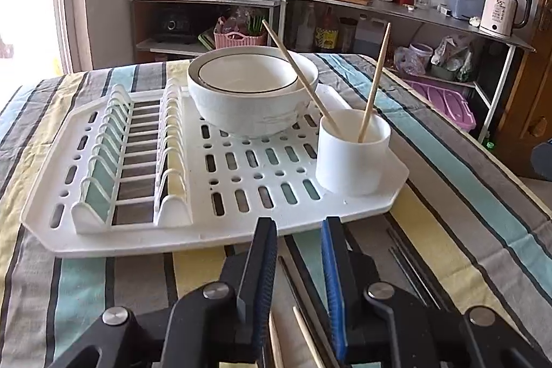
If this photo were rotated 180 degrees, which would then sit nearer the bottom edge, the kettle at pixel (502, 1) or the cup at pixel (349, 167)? the kettle
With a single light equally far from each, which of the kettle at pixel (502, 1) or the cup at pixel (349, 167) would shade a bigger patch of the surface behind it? the kettle
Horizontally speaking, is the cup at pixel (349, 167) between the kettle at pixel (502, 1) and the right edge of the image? no
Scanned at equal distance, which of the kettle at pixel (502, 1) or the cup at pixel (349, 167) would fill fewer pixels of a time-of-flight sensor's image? the cup
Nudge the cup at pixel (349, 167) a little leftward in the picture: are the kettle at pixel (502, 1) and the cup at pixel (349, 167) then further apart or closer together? further apart
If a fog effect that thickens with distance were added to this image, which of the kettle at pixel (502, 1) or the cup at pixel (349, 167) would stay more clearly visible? the cup
